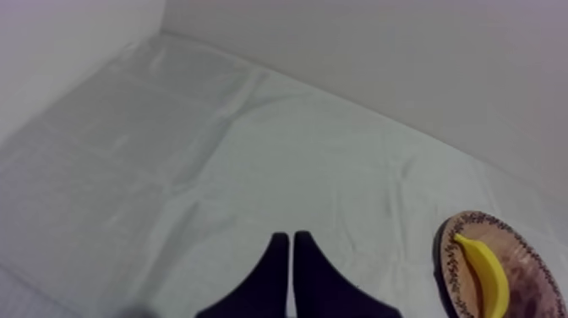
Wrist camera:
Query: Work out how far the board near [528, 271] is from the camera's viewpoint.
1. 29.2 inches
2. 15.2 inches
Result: 2
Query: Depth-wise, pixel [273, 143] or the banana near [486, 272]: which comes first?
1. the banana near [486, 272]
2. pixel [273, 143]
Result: 1
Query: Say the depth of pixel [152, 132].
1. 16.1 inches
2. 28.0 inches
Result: 1
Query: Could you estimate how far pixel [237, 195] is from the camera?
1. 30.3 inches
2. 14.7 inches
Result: 2
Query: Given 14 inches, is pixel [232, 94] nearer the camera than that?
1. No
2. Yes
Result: 1
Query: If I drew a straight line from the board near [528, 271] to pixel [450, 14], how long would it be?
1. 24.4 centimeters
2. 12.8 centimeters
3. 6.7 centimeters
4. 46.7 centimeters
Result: 4
